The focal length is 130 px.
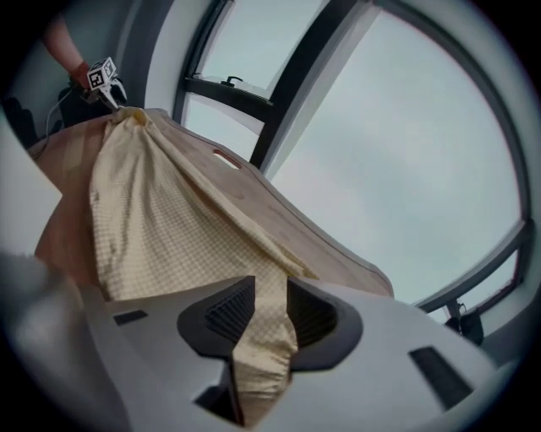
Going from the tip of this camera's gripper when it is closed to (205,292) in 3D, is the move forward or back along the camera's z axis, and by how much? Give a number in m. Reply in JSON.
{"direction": "back", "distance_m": 0.037}

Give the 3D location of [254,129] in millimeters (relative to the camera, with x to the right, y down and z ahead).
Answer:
(-85, -470, 627)

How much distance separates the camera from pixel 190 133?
381 millimetres

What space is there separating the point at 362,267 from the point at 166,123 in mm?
873

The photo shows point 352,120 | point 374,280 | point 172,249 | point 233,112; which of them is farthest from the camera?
point 233,112

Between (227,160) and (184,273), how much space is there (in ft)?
1.06

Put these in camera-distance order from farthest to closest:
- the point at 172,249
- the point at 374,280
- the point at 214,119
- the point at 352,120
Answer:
the point at 214,119 → the point at 352,120 → the point at 374,280 → the point at 172,249

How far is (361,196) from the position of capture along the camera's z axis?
54.7cm

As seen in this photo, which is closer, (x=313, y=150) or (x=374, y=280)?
(x=374, y=280)

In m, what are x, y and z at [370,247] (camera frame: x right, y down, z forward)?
(0.599, 0.202, 0.629)

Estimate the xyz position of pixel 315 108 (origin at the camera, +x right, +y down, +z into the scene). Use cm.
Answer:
(20.7, -48.1, 46.2)

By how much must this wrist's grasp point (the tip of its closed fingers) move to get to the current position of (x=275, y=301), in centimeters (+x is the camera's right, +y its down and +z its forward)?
(1.4, 7.0, 5.0)

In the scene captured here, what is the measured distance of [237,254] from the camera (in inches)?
7.06

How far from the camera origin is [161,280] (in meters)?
0.11

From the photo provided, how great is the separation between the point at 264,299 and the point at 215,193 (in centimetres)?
19.8

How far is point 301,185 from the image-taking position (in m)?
0.68

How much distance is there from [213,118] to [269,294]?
1034 millimetres

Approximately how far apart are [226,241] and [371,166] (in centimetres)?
64.7

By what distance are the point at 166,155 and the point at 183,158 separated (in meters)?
0.04

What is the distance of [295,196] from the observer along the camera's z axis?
73.3 cm

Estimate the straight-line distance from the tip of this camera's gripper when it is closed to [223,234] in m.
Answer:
0.11

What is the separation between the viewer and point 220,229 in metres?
0.19

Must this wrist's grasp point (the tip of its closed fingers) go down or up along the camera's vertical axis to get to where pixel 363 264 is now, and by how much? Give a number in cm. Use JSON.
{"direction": "down", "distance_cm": 9.7}

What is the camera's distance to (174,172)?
223mm

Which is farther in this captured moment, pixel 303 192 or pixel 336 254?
pixel 303 192

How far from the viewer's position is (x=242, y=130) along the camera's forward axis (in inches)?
26.31

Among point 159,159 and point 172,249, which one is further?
point 159,159
